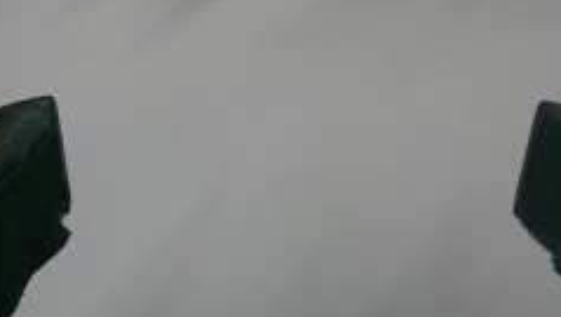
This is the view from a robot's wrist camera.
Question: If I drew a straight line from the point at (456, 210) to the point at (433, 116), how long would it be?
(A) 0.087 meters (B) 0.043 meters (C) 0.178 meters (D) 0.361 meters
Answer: (B)

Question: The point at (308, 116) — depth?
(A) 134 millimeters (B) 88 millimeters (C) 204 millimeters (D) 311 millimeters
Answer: (C)

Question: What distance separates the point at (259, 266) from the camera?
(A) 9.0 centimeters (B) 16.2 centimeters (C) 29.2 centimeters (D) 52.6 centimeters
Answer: (B)

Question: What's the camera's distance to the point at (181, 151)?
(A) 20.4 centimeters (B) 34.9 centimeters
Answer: (A)

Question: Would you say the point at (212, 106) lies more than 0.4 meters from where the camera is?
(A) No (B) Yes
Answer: (A)

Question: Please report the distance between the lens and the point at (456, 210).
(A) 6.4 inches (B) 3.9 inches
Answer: (A)

